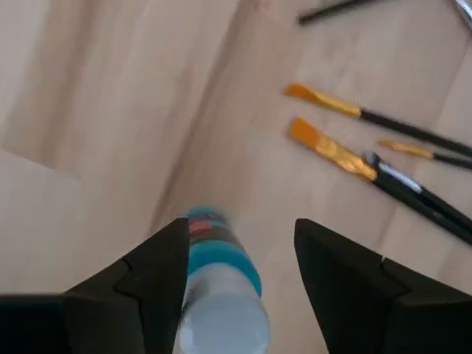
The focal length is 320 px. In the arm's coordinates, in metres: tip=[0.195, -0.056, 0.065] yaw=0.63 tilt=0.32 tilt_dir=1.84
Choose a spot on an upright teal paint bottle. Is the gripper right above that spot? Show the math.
Upright teal paint bottle: at (217, 285)
Going straight down, the gripper lands at: (217, 206)
Gap right in the picture: about -0.012 m
Gap up in the picture: about -0.010 m
Picture right, in the arm's axes = (cos(yaw), sin(yaw)) = (cos(0.63), sin(0.63)) = (0.808, 0.589)
Picture up, in the arm's axes = (-sin(yaw), cos(yaw)) = (-0.589, 0.808)
Move = gap right * picture right + gap up * picture up = -0.012 * (0.808, 0.589) + (-0.010) * (-0.589, 0.808) = (-0.004, -0.015) m
New position = tip + move = (0.195, -0.056) + (-0.004, -0.015) = (0.191, -0.071) m
Length of the move = sqrt((-0.004)^2 + (-0.015)^2) = 0.016 m
Lined up (within 0.02 m)? 0.016 < 0.02, so yes
